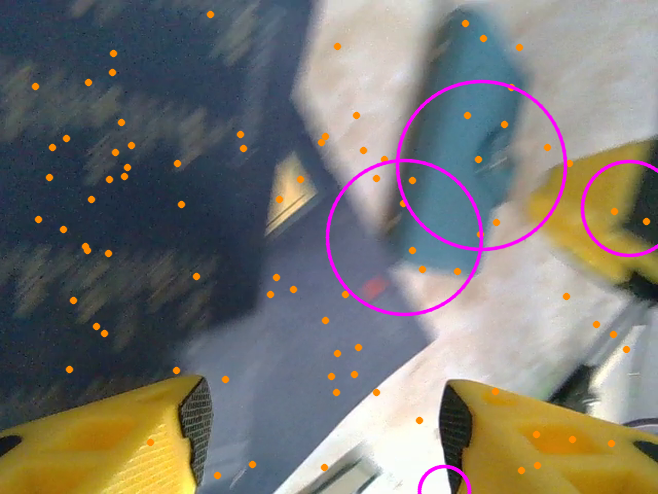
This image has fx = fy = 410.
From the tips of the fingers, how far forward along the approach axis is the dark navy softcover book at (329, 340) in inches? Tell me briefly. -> 1.6 inches from the fingertips.
